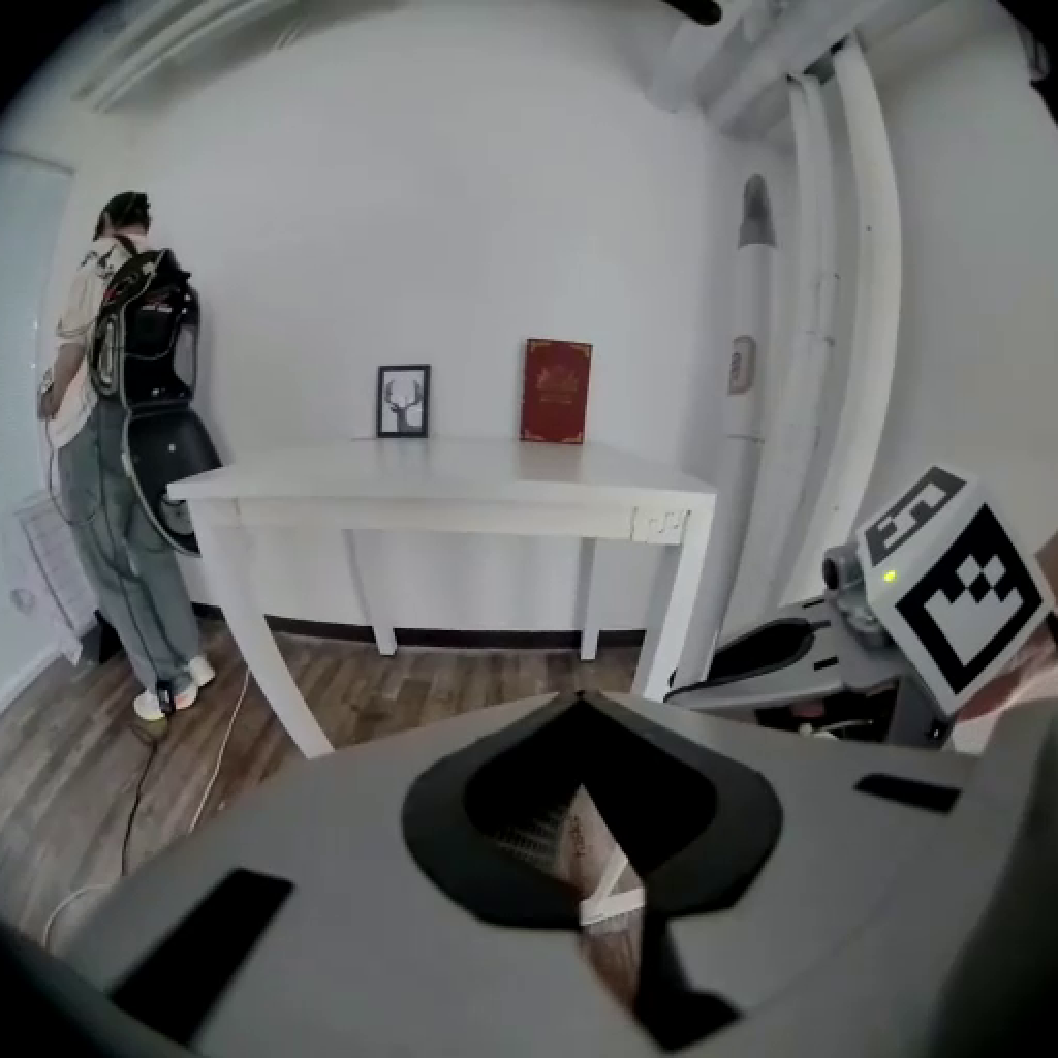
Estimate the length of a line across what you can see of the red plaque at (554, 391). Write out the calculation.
Actual span: about 17.8 cm
Endpoints: (521, 389), (587, 393)
Span in pixels = sqrt((587 - 521)^2 + (393 - 389)^2) = 66 px
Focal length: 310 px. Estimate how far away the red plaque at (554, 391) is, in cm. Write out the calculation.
Distance = focal length * actual span / span in pixels = 310 * 17.8 / 66 = 83.6 cm
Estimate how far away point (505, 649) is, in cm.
111.7
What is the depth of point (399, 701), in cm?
83.4
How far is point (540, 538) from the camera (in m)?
0.976
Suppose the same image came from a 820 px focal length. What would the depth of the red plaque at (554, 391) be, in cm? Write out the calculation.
Distance = focal length * actual span / span in pixels = 820 * 17.8 / 66 = 221.2 cm
